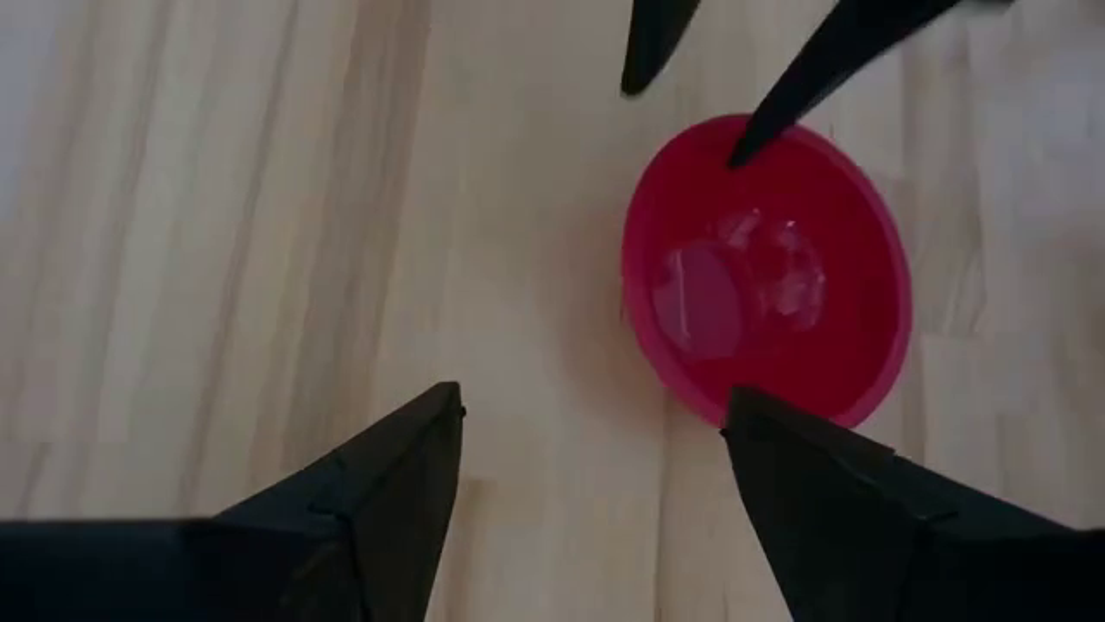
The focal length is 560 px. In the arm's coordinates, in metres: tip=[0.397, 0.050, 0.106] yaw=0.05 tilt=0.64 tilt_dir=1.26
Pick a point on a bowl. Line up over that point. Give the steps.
Bowl: at (769, 277)
Spot straight below the gripper: (511, 435)
Offset right in the picture ≈ 0.105 m
Offset up in the picture ≈ 0.065 m
Picture right, in the arm's axes = (cos(yaw), sin(yaw)) = (cos(0.05), sin(0.05)) = (0.999, 0.050)
Picture up, in the arm's axes = (-sin(yaw), cos(yaw)) = (-0.050, 0.999)
Move = offset right × picture right + offset up × picture up = 0.105 × (0.999, 0.050) + 0.065 × (-0.050, 0.999) = (0.102, 0.070) m
Target = tip + move = (0.397, 0.050) + (0.102, 0.070) = (0.499, 0.120) m
Length of the move = √(0.102² + 0.070²) = 0.124 m
Lined up to begin with (within 0.02 m)? 0.124 ≥ 0.02, so no
